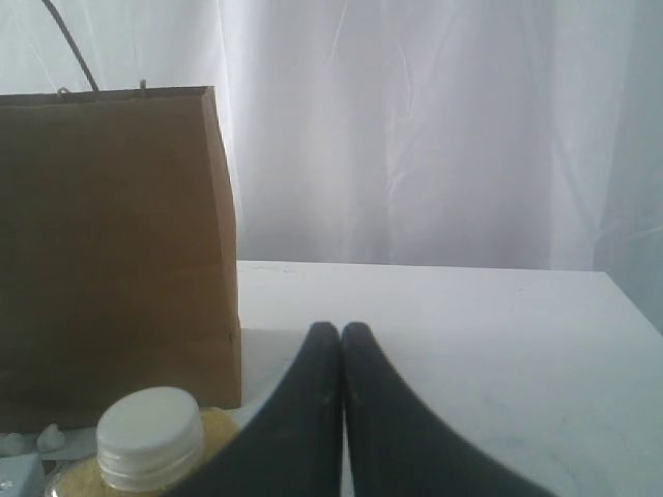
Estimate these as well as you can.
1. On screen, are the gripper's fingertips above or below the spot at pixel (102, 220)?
Below.
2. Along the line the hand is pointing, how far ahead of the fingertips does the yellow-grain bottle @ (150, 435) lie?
5.9 centimeters.
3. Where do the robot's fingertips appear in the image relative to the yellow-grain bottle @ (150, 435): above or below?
Above.
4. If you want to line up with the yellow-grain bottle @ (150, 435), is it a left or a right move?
Left.
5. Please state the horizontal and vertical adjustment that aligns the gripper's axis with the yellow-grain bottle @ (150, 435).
Left: 7.0 centimeters, then down: 7.1 centimeters.
